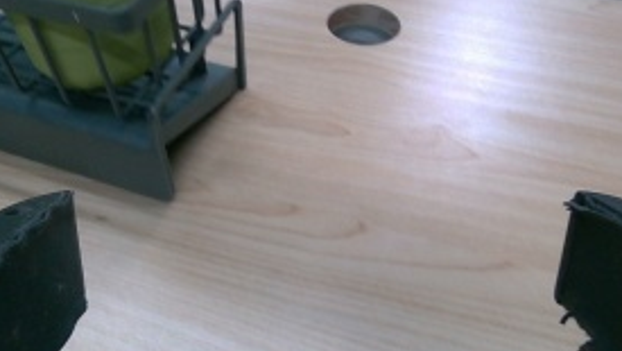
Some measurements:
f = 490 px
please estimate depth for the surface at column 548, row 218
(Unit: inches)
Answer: It's about 9.4 inches away.
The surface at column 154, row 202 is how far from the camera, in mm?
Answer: Close to 234 millimeters.
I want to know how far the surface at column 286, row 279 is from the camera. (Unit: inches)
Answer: I'd estimate 8.3 inches.
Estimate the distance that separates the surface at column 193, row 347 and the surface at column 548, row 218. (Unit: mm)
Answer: My estimate is 171 millimeters.
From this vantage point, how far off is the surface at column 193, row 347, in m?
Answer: It's roughly 0.190 meters from the lens.
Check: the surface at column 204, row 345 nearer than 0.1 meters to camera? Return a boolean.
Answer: false
